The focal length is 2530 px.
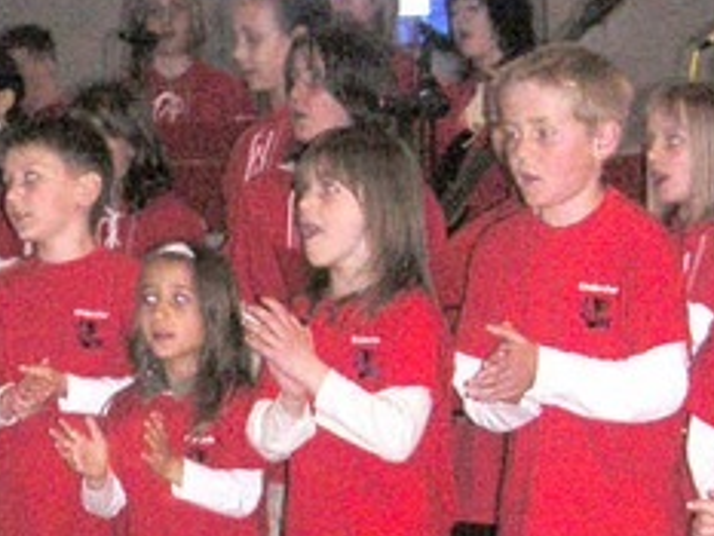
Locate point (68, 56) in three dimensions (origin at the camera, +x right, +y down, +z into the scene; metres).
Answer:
(-1.48, -1.09, 12.92)

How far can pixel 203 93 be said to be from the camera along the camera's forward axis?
823 cm

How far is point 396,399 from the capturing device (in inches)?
184

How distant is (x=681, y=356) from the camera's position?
4.55 metres

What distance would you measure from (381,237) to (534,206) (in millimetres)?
342

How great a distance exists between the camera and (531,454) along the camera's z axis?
4599mm

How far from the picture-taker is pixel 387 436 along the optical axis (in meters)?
4.61

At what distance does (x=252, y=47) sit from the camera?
651cm

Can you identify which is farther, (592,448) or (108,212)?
(108,212)

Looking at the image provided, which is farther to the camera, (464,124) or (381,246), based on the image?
(464,124)

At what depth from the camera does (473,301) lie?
4.75m

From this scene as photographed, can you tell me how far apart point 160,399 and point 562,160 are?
101 cm

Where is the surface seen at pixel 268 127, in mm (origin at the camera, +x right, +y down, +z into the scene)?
(-221, -351, 6297)

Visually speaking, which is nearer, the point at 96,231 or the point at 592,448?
the point at 592,448

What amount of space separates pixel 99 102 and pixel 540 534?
228 centimetres

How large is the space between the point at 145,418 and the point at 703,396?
114 cm

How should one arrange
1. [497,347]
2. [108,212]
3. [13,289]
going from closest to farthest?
[497,347], [13,289], [108,212]

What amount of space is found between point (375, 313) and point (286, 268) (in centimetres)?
93

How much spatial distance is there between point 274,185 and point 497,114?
3.75 feet

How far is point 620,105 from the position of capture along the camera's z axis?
15.4ft

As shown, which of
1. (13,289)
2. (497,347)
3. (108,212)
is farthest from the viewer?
(108,212)

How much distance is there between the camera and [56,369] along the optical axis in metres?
5.29

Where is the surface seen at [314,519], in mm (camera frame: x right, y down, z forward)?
(-81, 476, 4794)
